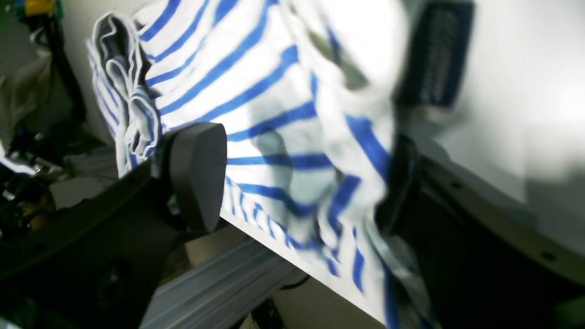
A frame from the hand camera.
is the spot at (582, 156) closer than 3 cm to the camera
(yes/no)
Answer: no
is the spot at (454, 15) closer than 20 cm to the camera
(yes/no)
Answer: yes
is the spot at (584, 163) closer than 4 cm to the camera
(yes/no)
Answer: no
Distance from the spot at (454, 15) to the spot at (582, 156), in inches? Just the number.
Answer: 2.2
